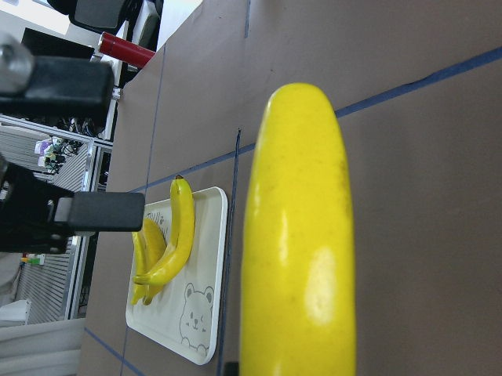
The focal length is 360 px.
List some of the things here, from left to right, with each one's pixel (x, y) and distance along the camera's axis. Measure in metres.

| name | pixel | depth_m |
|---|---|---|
| red cylinder | [109, 45] | 1.106 |
| yellow banana | [139, 291] | 0.746 |
| yellow banana | [155, 242] | 0.714 |
| yellow banana | [178, 250] | 0.616 |
| white tray | [183, 318] | 0.613 |
| yellow banana | [298, 315] | 0.120 |

